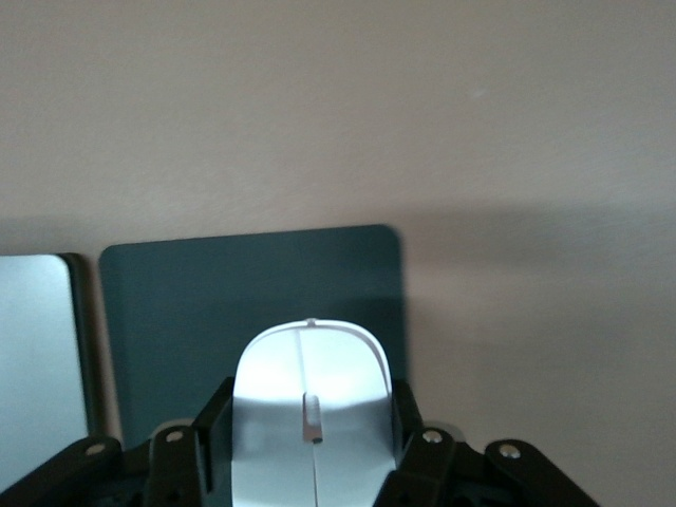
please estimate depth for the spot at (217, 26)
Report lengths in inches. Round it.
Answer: Approx. 8 inches.
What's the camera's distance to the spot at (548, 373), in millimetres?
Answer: Approx. 209 millimetres.
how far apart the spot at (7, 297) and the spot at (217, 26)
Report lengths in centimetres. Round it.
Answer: Approx. 17 centimetres.
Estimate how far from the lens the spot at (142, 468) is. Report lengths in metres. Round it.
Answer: Approx. 0.11 metres.
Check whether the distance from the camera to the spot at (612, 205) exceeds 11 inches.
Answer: No.
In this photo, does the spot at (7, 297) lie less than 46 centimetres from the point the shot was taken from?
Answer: Yes.
